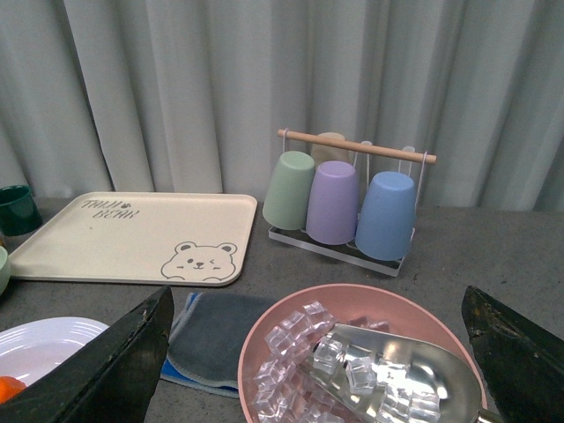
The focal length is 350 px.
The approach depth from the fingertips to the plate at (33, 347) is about 19.6 centimeters.
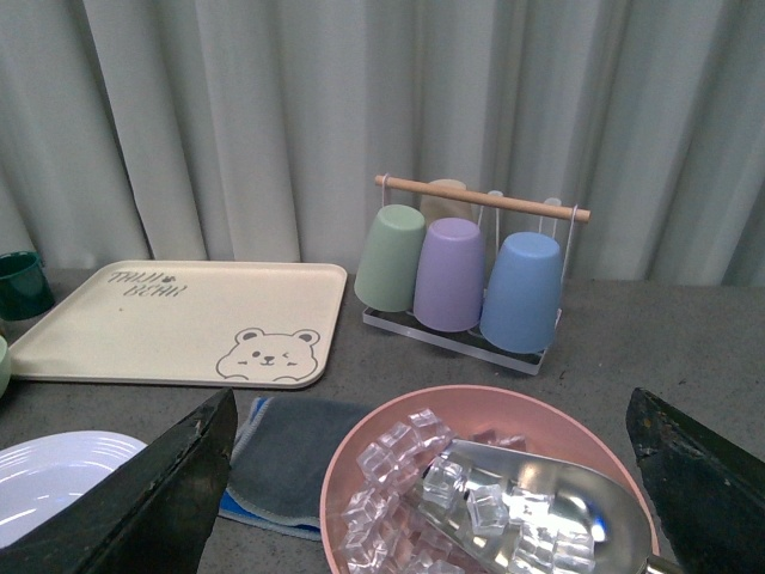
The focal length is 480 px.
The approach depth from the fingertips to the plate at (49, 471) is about 19.6 centimeters.
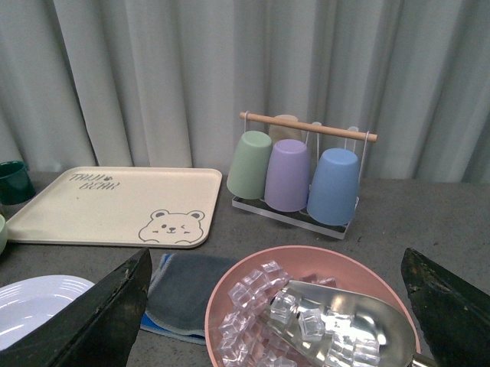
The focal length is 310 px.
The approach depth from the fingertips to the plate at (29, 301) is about 19.6 centimeters.
